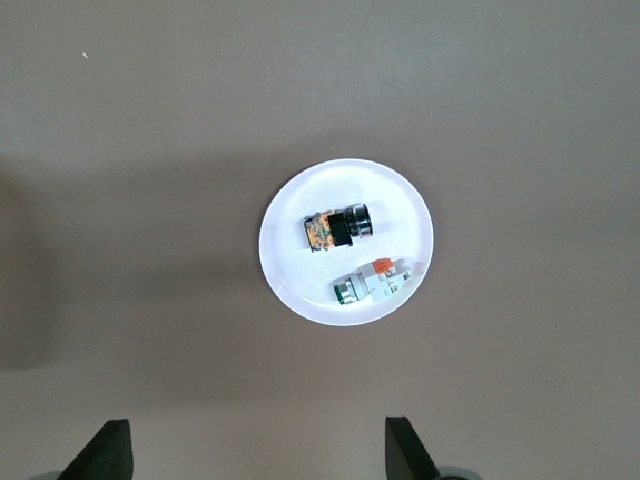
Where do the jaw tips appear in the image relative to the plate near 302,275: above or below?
Below.

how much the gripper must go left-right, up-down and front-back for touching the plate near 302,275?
Right: 3.2 cm; up: 1.5 cm; forward: 32.5 cm.

